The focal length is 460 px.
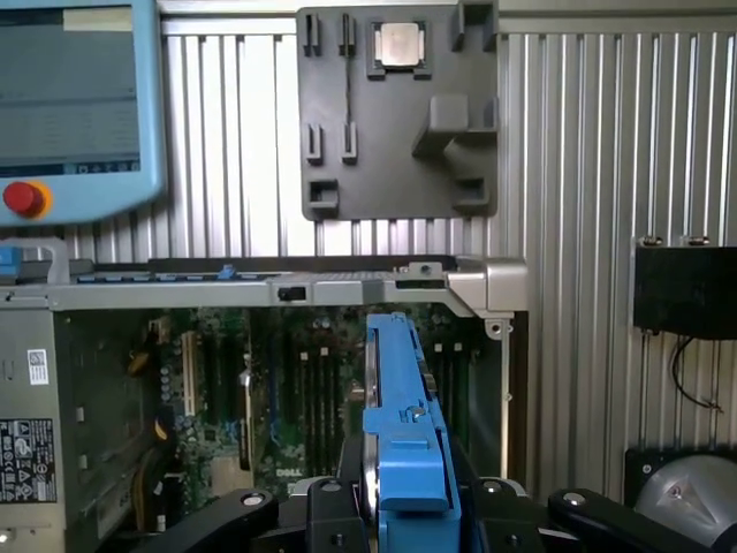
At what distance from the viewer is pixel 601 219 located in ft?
1.60

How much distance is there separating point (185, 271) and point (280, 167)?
0.481ft

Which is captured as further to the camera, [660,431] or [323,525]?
[660,431]

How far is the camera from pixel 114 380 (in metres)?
0.40

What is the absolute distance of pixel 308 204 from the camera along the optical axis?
442 mm

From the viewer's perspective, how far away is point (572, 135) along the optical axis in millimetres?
481

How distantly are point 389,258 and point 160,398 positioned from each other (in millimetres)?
283

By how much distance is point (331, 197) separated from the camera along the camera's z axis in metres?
0.47

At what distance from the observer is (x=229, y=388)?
0.48m

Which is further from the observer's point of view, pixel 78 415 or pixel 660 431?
pixel 660 431

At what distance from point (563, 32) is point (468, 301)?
1.128ft

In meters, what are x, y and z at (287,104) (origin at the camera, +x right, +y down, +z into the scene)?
(-0.085, -0.187, 0.475)

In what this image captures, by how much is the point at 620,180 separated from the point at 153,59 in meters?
0.49

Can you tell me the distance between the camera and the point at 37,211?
43.2 cm

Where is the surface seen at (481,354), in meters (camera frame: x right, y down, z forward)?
(0.110, 0.070, 0.436)

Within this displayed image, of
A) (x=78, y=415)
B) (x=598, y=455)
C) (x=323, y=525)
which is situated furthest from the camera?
(x=598, y=455)

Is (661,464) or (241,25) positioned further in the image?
(661,464)

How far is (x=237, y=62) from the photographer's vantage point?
18.62 inches

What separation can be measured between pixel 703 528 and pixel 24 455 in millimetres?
613

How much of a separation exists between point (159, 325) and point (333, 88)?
299 mm

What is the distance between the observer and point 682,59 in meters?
0.48

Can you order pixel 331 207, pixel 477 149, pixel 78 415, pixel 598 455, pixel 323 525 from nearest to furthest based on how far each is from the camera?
pixel 323 525 → pixel 78 415 → pixel 331 207 → pixel 477 149 → pixel 598 455

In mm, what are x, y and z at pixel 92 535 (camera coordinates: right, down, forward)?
(-226, 208, 368)
